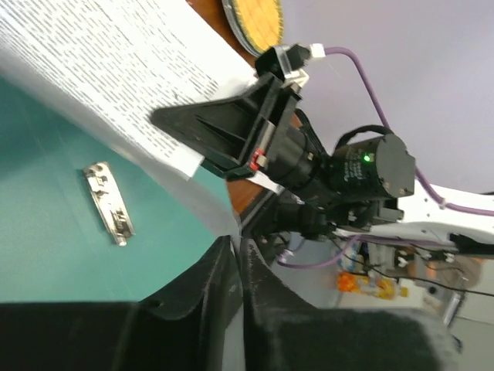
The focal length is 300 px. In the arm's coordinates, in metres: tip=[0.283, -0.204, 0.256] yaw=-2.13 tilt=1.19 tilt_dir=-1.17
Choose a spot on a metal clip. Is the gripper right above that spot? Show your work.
Metal clip: at (103, 187)
Where the gripper would land: (32, 215)
Gap right in the image ≈ 0.070 m
Gap up in the image ≈ 0.028 m
Image right, in the arm's axes = (cos(yaw), sin(yaw)) = (cos(-2.13), sin(-2.13)) = (-0.531, -0.848)
Image up, in the arm's axes = (-sin(yaw), cos(yaw)) = (0.848, -0.531)
Move = gap right · image right + gap up · image up = 0.070 · (-0.531, -0.848) + 0.028 · (0.848, -0.531) = (-0.013, -0.074) m
Goal = tip + move = (0.283, -0.204) + (-0.013, -0.074) = (0.270, -0.278) m
Distance to move = √((-0.013)² + (-0.074)²) = 0.075 m
Lined up (within 0.02 m)? 0.075 ≥ 0.02, so no
